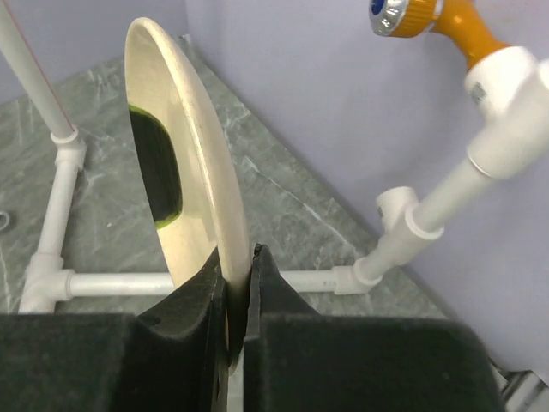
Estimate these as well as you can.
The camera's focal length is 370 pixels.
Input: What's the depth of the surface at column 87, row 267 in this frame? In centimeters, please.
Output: 43.6 centimeters
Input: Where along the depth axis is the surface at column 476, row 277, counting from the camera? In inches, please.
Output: 16.5 inches
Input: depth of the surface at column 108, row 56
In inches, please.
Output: 23.6 inches
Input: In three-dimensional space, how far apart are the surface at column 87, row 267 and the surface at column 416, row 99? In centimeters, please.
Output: 40.6 centimeters
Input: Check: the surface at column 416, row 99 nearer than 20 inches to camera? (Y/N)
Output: Y
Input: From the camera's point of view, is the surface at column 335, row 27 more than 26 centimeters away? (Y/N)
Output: Y
